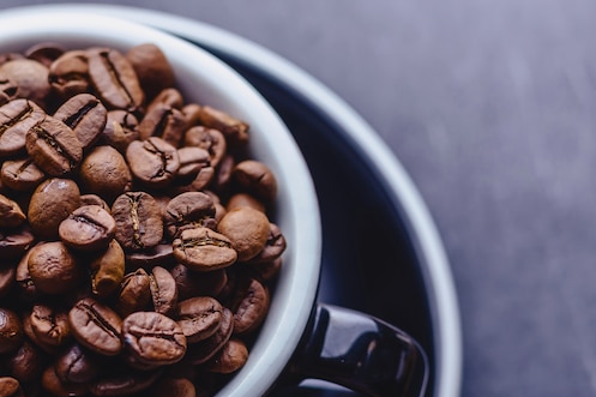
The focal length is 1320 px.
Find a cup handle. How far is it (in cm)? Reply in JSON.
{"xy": [365, 360], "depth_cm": 23.4}
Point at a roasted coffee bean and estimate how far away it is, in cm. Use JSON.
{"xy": [124, 383], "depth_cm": 20.6}
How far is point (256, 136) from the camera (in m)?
0.234
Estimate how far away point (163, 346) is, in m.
0.200
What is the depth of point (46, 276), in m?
0.200
